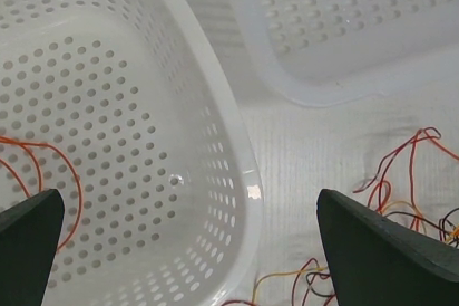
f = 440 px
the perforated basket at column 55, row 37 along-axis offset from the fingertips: 7.4 in.
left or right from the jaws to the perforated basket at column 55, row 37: Left.
